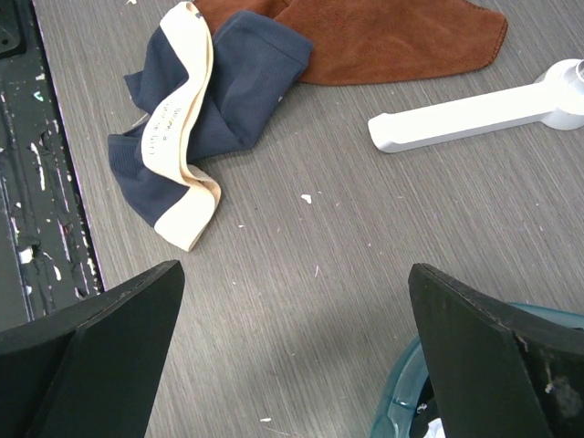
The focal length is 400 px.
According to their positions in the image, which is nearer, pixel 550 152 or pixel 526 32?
pixel 550 152

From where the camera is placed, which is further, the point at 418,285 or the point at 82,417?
the point at 418,285

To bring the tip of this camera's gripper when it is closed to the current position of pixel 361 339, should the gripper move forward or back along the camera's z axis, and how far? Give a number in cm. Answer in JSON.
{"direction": "forward", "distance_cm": 17.1}

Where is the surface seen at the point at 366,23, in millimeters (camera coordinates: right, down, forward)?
(68, -177, 356)

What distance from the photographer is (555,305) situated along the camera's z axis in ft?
1.046

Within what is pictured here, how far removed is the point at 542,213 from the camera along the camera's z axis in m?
0.338

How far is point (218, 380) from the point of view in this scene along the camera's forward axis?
0.317 metres

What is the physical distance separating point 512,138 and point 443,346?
0.309m

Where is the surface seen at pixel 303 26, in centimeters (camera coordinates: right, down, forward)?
(1.0, -16.2, 33.3)

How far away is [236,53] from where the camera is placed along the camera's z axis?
13.21 inches

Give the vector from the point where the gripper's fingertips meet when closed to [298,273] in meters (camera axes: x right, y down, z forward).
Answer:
(0.006, 0.026, 0.186)

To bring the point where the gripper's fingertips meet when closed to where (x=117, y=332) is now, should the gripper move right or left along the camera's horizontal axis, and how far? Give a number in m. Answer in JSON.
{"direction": "left", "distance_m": 0.044}

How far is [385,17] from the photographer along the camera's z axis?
0.368m

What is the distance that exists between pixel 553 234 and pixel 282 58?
0.273m

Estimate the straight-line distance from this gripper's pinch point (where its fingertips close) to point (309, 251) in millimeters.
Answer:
191

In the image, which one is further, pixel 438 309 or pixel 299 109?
pixel 299 109

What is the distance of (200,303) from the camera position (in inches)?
13.11

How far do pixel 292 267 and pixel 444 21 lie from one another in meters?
0.280

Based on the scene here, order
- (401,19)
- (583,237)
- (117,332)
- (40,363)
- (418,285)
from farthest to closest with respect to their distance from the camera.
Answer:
1. (401,19)
2. (583,237)
3. (418,285)
4. (117,332)
5. (40,363)

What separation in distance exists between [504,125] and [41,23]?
0.465 m

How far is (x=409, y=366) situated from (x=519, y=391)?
0.565 ft

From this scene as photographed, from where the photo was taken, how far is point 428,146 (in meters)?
0.357

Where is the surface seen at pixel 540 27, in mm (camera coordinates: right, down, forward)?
(245, -188, 382)

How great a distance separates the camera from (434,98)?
368 mm

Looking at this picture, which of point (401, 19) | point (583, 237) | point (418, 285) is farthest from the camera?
point (401, 19)

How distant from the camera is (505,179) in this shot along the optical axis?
0.346 metres

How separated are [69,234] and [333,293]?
239mm
